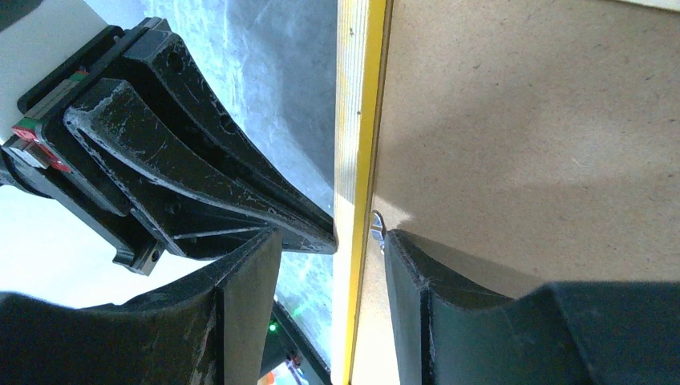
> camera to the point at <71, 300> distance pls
About 0.558 meters
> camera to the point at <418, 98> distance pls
About 0.109 meters
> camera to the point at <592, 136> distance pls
About 0.076 meters
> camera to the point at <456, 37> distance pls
About 0.092 meters
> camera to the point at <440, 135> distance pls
About 0.108 meters
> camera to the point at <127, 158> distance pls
About 0.119 meters
